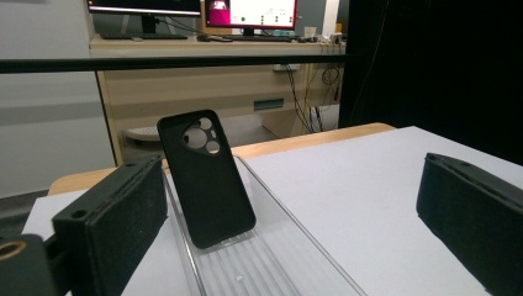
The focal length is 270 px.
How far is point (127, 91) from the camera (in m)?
1.31
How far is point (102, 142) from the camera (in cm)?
132.3
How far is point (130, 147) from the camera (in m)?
1.88
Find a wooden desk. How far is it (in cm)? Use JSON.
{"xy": [210, 86], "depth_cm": 147.7}
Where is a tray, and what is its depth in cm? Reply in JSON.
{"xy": [278, 262], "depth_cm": 28.8}
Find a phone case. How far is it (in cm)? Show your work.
Position in the image: (206, 179)
Edge pixels: (182, 114), (227, 238)
Size in the image = √((227 − 182)² + (238 − 114)²) = 132 px
Real size ≈ 16.6 cm
Distance = focal length × real size / size in the image = 270 × 16.6 / 132 = 34.0 cm
